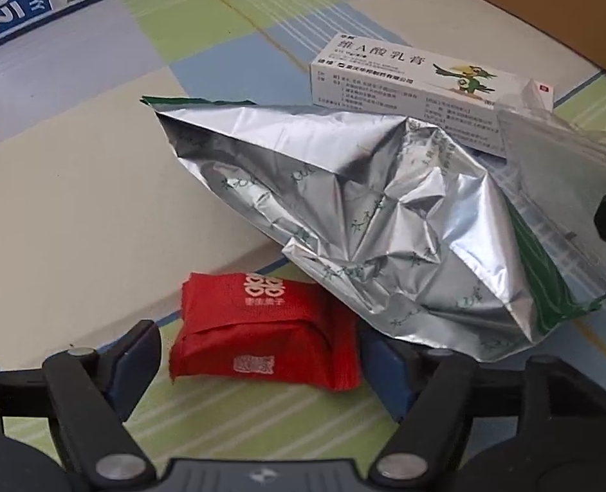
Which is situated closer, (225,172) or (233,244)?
(225,172)

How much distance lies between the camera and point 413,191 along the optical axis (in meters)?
0.144

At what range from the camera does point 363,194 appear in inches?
5.86

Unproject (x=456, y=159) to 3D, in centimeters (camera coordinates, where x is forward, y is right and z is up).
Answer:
(14.4, 4.8, 2.6)

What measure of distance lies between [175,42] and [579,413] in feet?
1.067

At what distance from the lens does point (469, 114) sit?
214mm

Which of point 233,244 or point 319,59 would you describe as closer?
point 233,244

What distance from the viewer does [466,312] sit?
0.121 m

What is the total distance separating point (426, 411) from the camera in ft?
0.263

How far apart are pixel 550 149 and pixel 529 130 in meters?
0.010

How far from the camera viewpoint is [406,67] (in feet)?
0.745

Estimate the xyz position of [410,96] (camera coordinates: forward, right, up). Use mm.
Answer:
(221, 53, 71)

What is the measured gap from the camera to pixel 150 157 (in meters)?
0.236

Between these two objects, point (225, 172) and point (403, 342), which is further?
point (225, 172)

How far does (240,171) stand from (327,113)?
0.119ft

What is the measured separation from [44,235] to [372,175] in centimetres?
15.8

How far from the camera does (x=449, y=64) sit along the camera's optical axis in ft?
0.748

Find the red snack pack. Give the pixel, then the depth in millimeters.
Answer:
(266, 332), 145 millimeters
